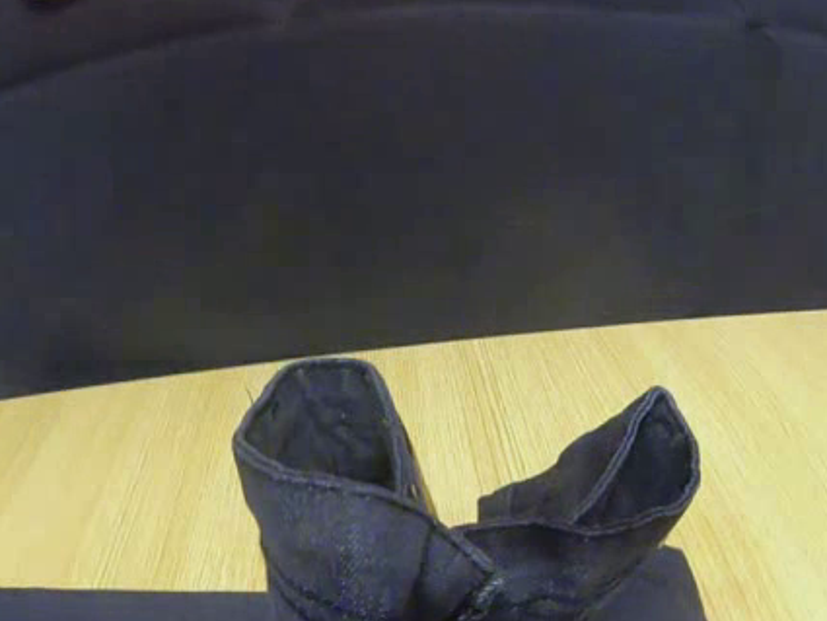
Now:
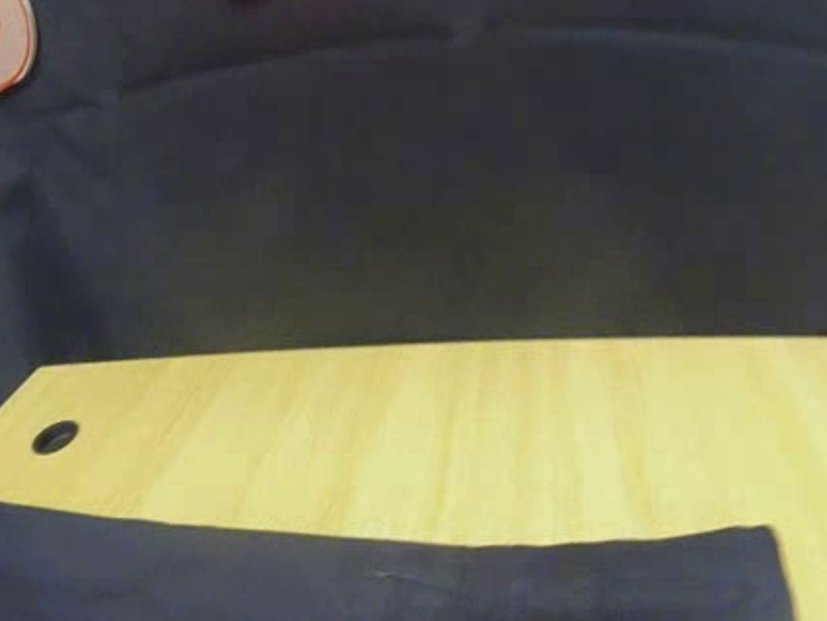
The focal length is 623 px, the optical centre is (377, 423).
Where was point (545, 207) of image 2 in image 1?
[376, 204]
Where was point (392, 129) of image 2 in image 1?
[205, 132]
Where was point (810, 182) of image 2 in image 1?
[670, 155]
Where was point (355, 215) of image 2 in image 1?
[172, 228]
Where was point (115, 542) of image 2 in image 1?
out of view
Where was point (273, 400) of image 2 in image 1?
[104, 437]
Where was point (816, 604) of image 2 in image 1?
[722, 616]
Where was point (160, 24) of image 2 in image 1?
out of view
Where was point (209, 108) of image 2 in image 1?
[17, 125]
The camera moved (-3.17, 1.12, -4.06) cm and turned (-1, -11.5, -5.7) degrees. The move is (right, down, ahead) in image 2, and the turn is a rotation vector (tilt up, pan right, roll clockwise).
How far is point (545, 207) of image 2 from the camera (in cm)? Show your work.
Match in image 1: (376, 204)
Lens distortion: too large to triangulate
Depth by eye ≈ 46.9 cm
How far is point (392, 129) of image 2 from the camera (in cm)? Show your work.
Match in image 1: (205, 132)
Lens distortion: too large to triangulate
Depth by eye ≈ 45.3 cm
